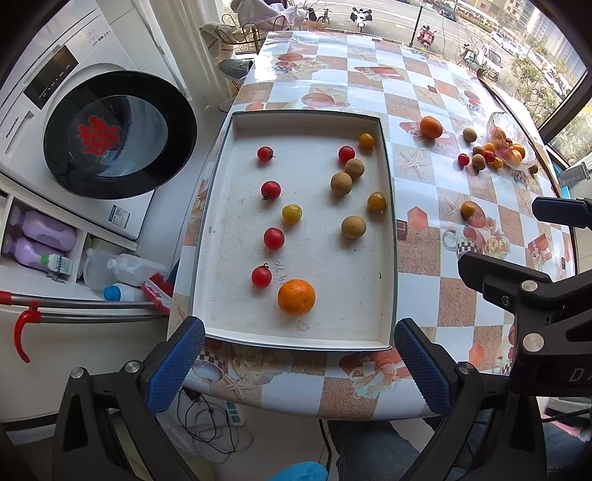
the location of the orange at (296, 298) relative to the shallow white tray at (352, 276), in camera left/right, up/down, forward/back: 6.1 cm to the left, 1.6 cm down and 3.5 cm back
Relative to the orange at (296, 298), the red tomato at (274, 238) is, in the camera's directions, 2.4 cm to the left, 5.8 cm up and 2.8 cm forward.
